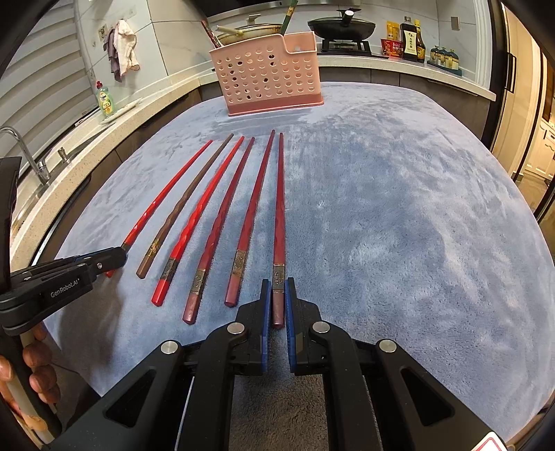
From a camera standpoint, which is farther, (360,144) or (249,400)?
(360,144)

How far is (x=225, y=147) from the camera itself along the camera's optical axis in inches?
10.65

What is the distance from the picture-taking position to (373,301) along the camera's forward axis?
11.2 cm

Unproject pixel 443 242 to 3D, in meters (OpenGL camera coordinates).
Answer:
(0.120, -0.007, -0.123)

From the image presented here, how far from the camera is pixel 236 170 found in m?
0.220

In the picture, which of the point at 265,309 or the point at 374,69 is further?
the point at 374,69

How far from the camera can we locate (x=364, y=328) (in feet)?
0.340

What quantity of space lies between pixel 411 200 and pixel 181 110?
0.766 meters

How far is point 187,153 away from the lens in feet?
0.942

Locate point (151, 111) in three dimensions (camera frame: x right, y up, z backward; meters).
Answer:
(-0.369, 0.351, -0.468)

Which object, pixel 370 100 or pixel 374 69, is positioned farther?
pixel 374 69

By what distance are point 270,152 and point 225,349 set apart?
218mm

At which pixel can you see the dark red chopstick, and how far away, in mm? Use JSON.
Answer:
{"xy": [279, 215], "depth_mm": 167}

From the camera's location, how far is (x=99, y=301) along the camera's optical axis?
0.143 m

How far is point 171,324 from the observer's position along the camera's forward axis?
0.124m

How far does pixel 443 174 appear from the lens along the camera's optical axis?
0.551 ft

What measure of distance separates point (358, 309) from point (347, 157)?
0.156 meters

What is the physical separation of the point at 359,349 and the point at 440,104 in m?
1.002
